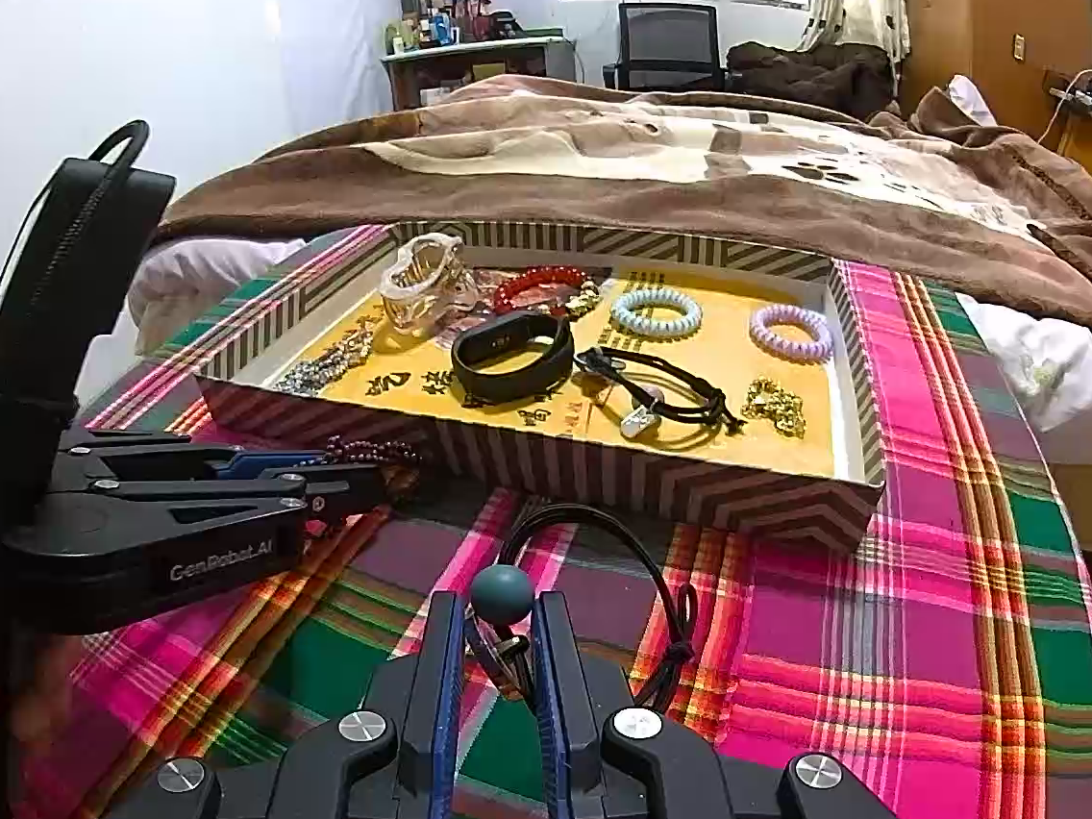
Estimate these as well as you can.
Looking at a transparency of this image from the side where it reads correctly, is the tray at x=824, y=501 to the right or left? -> right
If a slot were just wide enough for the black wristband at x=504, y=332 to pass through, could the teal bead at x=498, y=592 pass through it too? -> yes
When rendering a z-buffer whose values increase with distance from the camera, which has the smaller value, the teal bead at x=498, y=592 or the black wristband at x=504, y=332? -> the teal bead
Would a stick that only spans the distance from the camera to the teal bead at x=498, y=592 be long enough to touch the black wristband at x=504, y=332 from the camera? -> no
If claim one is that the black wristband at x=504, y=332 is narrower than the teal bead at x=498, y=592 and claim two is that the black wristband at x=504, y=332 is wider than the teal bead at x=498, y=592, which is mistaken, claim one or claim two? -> claim one
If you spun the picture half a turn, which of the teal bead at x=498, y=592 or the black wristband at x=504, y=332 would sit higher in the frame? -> the teal bead
